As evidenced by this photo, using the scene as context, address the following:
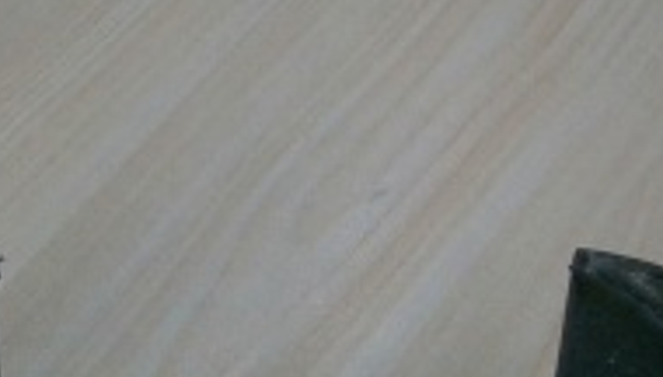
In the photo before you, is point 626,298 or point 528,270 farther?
point 528,270

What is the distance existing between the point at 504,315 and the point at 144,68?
0.10 m

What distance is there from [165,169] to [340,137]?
38mm

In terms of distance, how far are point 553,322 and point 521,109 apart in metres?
0.05

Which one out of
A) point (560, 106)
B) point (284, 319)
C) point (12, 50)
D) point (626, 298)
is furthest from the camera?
point (12, 50)

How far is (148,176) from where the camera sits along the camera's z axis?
0.16m

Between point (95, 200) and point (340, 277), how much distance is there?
55 millimetres

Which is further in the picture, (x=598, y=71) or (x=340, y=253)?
(x=598, y=71)

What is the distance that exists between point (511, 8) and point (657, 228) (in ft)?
0.20

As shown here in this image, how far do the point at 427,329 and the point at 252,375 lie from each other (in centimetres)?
3.2

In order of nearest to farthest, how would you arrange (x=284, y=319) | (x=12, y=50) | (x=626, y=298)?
1. (x=626, y=298)
2. (x=284, y=319)
3. (x=12, y=50)

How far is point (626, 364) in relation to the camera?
86mm

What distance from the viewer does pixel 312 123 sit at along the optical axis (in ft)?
0.54

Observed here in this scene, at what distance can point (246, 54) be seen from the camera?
177 millimetres

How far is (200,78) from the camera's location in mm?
173

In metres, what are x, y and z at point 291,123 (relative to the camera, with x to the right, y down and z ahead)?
(-0.009, -0.014, 0.164)

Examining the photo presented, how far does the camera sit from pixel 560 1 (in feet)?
0.59

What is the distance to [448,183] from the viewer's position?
0.15 m

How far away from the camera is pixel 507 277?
142mm

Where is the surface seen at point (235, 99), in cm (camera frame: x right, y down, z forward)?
(-2.2, -2.0, 17.0)

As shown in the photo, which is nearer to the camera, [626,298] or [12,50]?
[626,298]

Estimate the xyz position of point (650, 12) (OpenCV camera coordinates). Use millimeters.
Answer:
(67, -37, 176)

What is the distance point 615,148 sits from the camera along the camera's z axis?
157 millimetres
